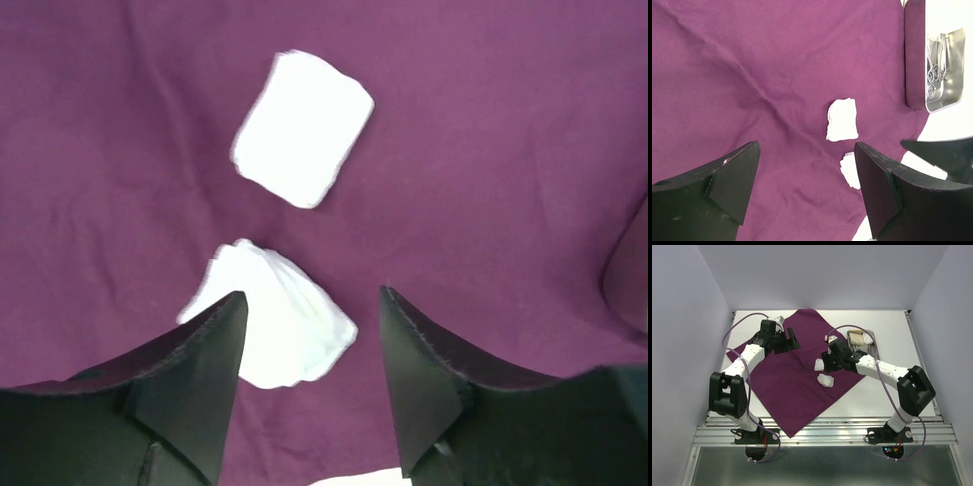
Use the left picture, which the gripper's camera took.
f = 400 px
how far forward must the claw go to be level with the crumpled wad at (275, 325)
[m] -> 0.017 meters
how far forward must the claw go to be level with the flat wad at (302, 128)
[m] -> 0.091 meters
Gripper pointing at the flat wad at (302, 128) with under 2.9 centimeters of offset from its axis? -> Yes
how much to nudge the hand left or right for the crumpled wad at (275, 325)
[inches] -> 0.8 inches left
